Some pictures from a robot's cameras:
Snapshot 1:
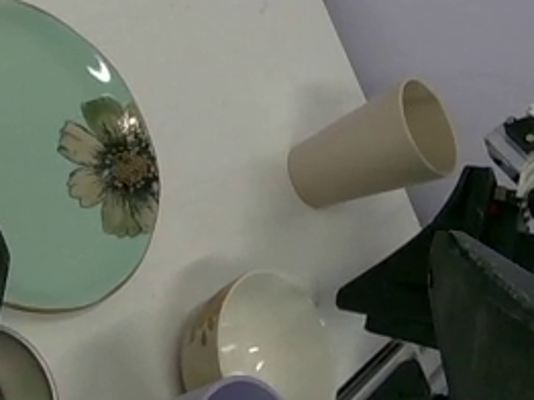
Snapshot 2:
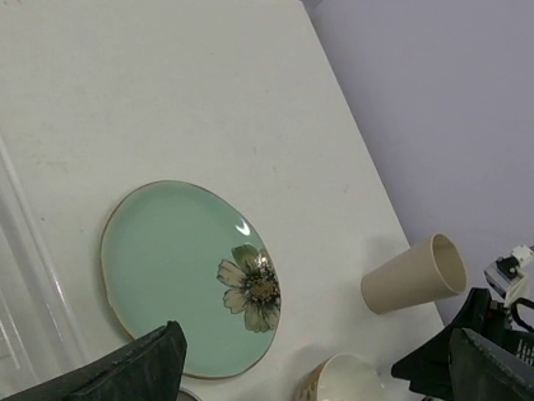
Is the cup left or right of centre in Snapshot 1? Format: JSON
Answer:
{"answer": "right"}
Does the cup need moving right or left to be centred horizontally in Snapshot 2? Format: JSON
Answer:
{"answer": "left"}
